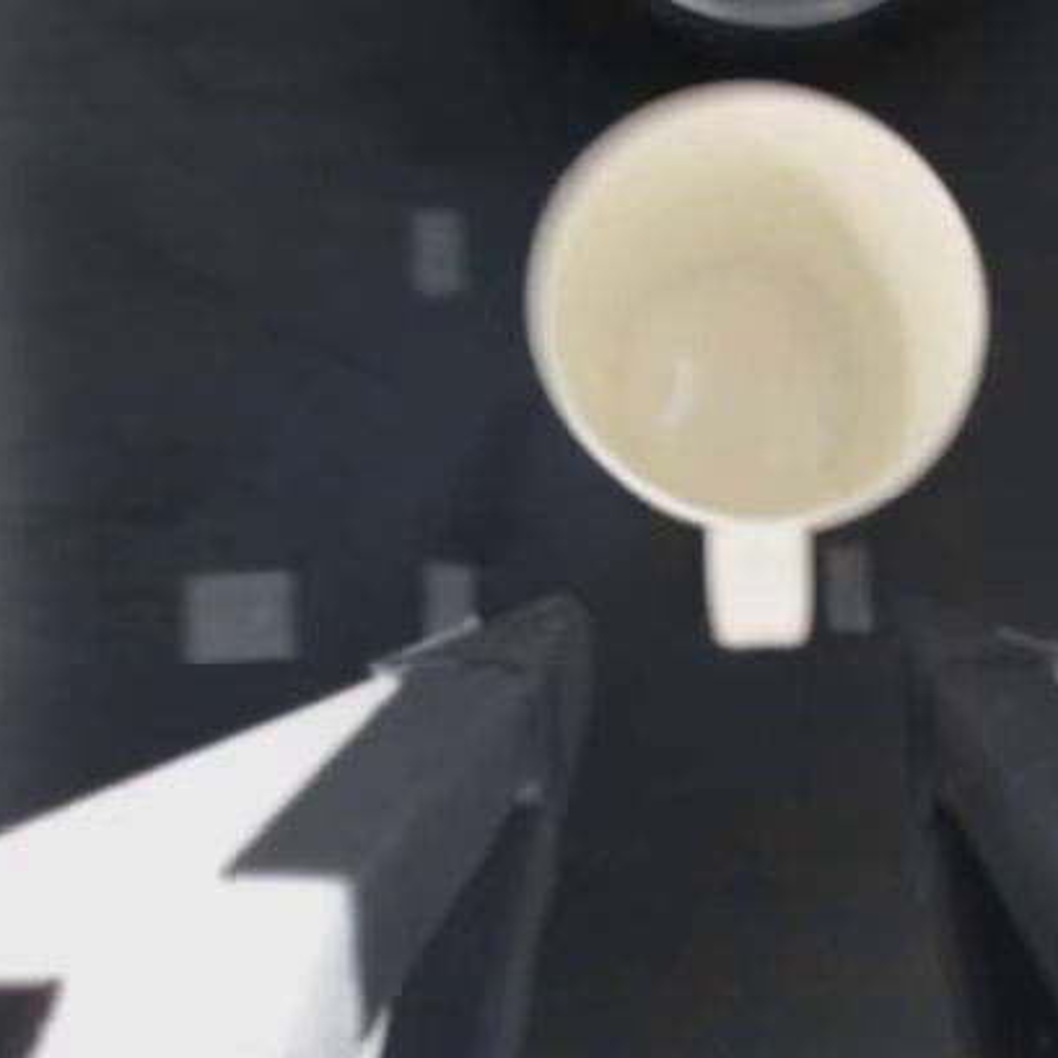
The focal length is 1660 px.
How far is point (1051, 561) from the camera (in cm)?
37.6
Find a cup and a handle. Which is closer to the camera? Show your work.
Cup: at (761, 283), depth ≈ 37.3 cm
Handle: at (761, 564), depth ≈ 29.9 cm
Depths: 29.9 < 37.3
Answer: handle
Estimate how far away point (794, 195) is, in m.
0.337
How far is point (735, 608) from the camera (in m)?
0.301
